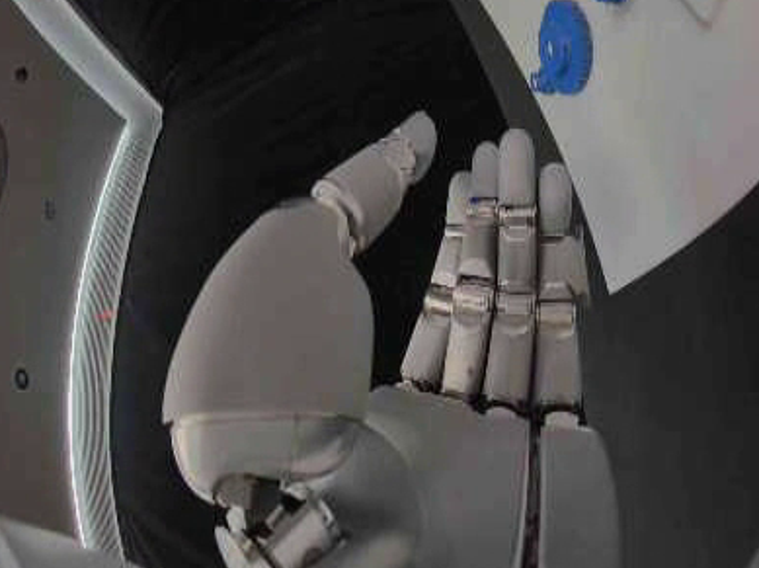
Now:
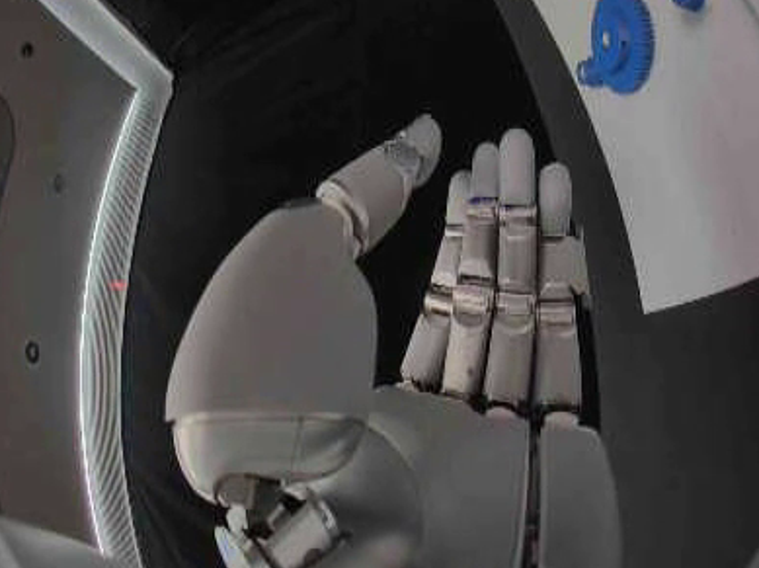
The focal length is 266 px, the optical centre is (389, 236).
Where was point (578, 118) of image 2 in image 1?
[539, 125]
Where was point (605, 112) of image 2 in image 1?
[558, 114]
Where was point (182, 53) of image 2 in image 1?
[171, 88]
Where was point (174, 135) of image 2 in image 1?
[164, 168]
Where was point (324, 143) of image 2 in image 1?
[310, 172]
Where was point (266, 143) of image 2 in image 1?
[254, 174]
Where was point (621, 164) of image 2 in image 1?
[575, 158]
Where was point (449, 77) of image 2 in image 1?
[427, 104]
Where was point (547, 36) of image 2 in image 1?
[509, 55]
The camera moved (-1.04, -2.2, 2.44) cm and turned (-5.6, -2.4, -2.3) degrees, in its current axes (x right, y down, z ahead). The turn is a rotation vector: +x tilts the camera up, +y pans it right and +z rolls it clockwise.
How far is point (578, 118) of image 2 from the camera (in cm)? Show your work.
Match in image 1: (539, 125)
Lens distortion: too large to triangulate
Depth ~ 24.2 cm
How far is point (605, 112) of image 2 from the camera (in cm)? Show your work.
Match in image 1: (558, 114)
Lens distortion: too large to triangulate
Depth ~ 17.0 cm
